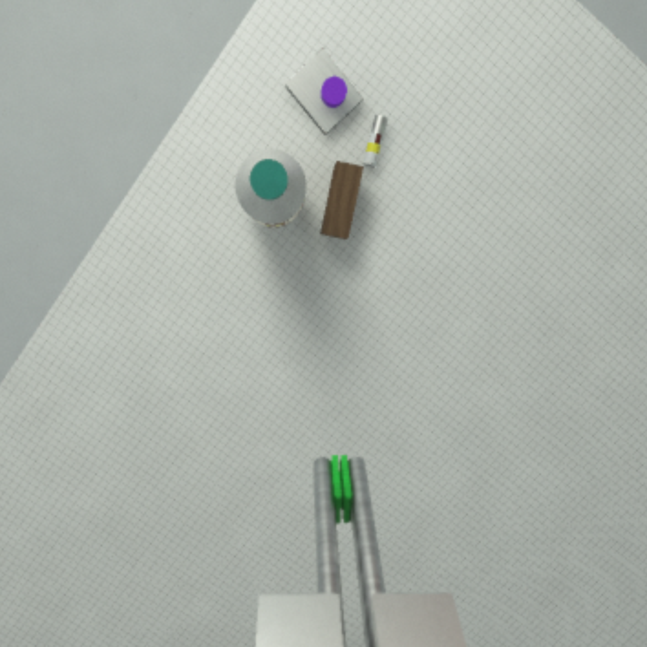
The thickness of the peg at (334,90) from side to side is 2.6cm.
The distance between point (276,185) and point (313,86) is 19.9cm.
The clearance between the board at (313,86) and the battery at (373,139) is 2.0cm.
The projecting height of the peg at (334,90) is 1.5cm.
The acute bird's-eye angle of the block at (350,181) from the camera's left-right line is 78°.
